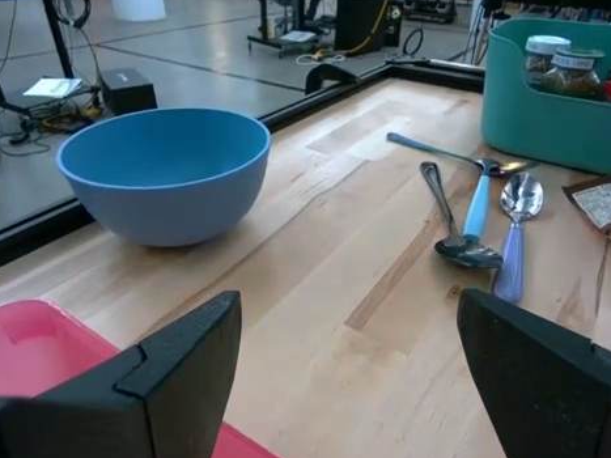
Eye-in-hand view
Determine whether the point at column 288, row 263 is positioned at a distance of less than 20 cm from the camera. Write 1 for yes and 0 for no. 0
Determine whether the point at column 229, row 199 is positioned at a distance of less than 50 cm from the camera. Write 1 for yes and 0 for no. 1
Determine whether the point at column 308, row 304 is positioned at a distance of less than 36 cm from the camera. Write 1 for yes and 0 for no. 1
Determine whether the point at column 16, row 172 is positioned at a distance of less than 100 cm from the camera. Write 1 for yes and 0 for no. 0
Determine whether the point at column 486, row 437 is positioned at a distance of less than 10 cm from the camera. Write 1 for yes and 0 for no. 0
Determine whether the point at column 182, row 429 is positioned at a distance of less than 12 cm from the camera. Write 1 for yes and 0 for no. 1
